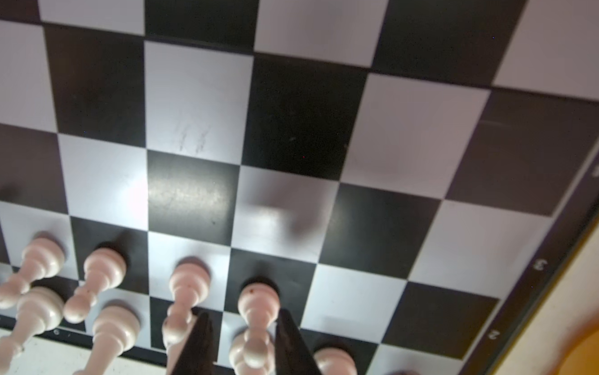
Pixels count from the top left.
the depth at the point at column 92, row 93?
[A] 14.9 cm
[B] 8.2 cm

B

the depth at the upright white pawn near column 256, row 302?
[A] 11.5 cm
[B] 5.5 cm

A

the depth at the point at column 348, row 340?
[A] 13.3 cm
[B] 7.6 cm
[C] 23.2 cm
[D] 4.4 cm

A

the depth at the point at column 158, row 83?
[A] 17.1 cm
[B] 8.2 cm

B

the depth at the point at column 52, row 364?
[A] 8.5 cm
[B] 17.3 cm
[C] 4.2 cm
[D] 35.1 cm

B

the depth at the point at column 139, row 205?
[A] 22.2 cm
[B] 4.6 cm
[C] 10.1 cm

C

